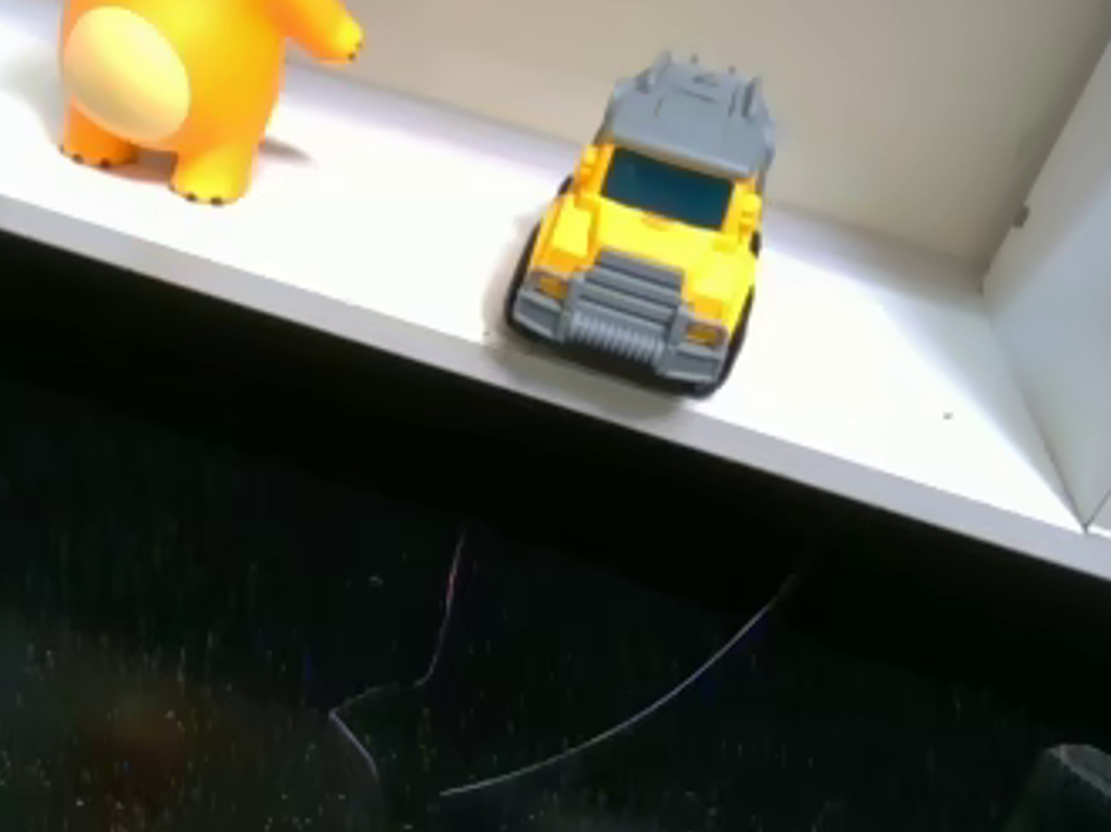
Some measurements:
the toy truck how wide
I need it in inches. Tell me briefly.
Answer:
Close to 2.0 inches.
